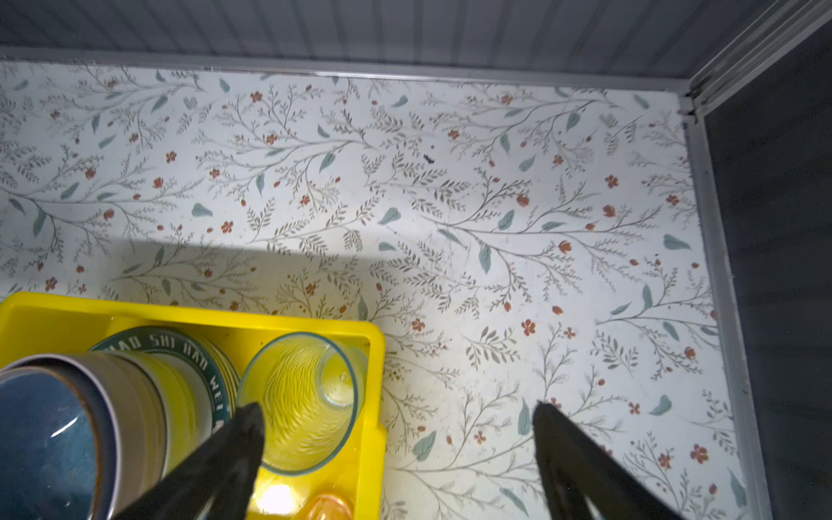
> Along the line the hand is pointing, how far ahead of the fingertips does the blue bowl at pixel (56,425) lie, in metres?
0.089 meters
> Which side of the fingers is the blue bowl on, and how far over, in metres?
Left 0.271 meters
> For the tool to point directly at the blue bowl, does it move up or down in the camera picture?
Down
